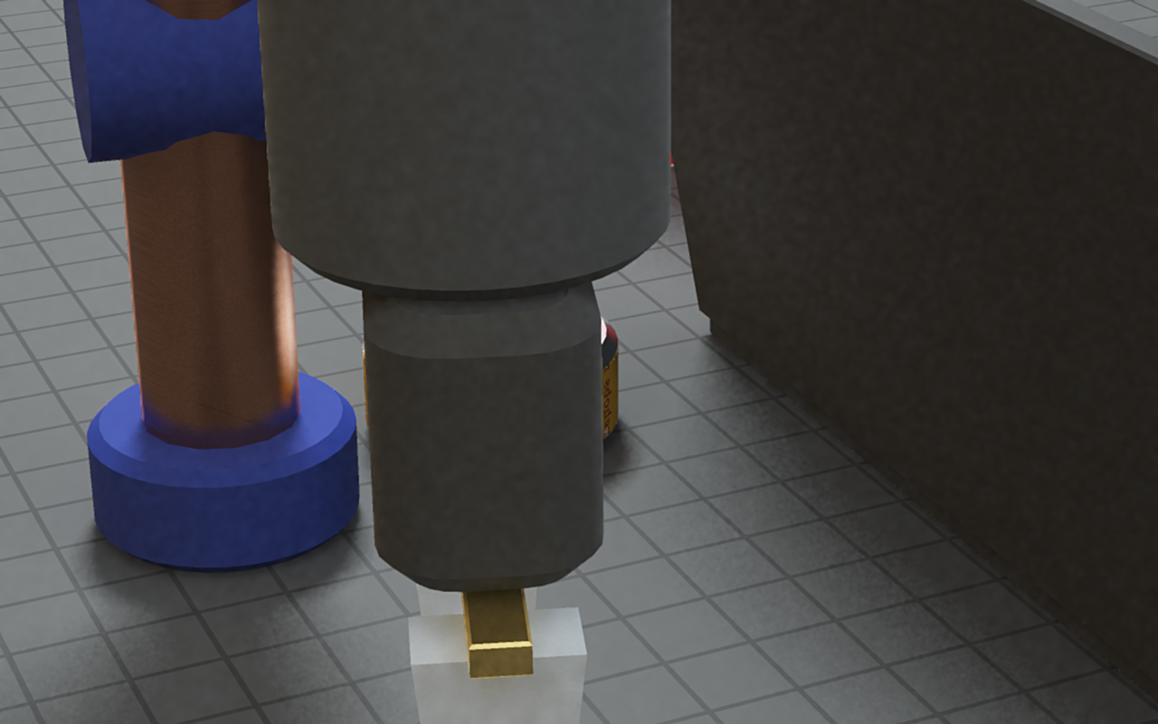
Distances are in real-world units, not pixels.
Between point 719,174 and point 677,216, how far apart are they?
0.566ft

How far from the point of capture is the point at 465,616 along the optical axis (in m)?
0.397

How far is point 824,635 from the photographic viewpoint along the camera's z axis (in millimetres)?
737

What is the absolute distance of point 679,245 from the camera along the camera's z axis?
100.8cm

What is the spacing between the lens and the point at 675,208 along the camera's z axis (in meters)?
1.044

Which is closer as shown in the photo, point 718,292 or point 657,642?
point 657,642

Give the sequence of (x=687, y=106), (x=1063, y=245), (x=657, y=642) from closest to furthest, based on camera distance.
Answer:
1. (x=1063, y=245)
2. (x=657, y=642)
3. (x=687, y=106)

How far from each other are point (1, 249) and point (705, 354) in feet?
0.957

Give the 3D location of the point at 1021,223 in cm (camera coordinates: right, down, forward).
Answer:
(11.7, -3.7, 67.6)

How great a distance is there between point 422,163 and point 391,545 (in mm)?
62

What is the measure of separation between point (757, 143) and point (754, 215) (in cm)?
3.3

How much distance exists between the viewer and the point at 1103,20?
0.612 meters

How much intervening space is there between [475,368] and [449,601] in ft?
0.343

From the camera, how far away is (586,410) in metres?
0.392

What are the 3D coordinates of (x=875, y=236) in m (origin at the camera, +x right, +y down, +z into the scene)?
(0.089, -0.038, 0.765)

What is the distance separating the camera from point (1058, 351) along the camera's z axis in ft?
2.238

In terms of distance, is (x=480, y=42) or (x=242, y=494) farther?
(x=242, y=494)

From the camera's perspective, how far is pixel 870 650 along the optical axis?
0.730 meters

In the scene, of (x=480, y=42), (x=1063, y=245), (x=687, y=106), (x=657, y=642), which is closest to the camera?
(x=480, y=42)

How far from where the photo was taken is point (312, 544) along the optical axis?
778 mm

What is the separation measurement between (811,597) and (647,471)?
0.094 m

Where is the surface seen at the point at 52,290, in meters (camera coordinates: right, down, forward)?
(-0.200, -0.027, 0.970)
